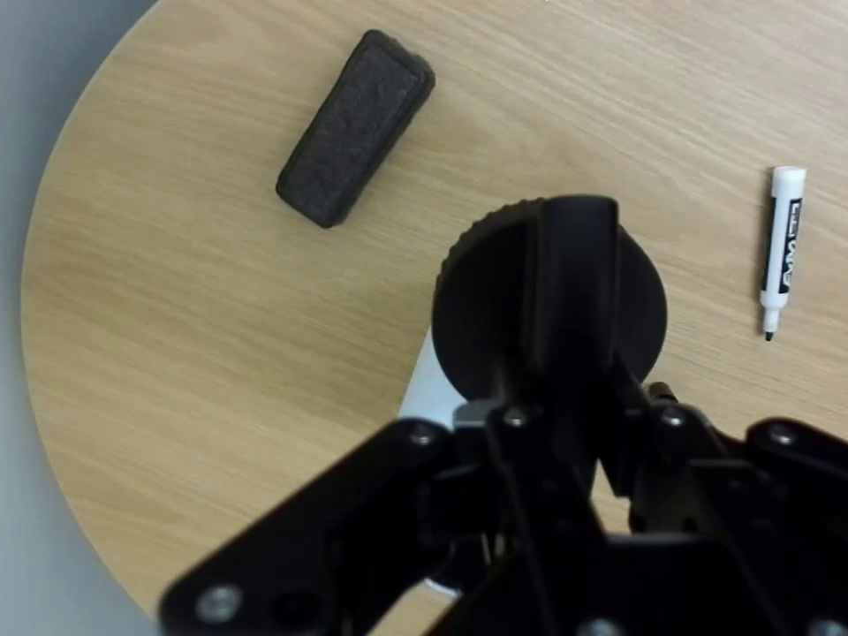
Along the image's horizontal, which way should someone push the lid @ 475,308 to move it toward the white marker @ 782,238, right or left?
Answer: right
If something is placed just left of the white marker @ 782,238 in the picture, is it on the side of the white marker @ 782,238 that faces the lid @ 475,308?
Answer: yes
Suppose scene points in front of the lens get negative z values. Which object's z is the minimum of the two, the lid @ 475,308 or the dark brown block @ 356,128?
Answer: the dark brown block
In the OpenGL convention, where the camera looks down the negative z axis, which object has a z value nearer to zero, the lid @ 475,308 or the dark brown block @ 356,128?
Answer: the lid
